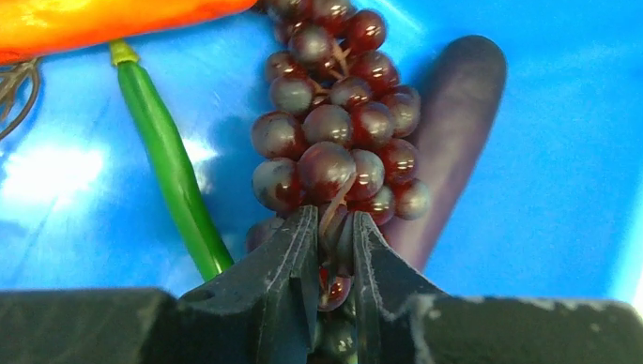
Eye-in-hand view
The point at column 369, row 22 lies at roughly 7.0 in from the camera.
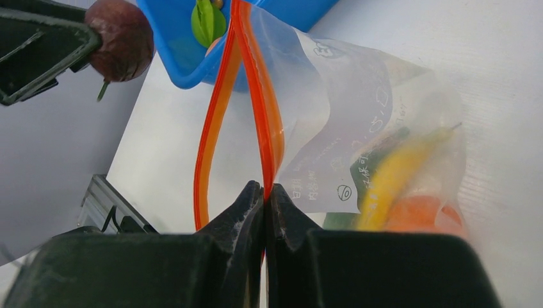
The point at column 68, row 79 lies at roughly 22.6 in from the camera.
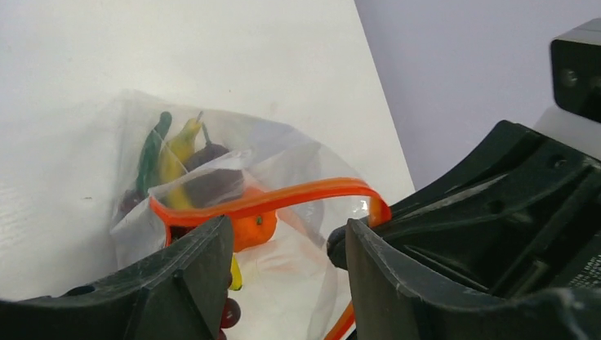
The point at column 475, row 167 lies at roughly 7.4 in from the camera.
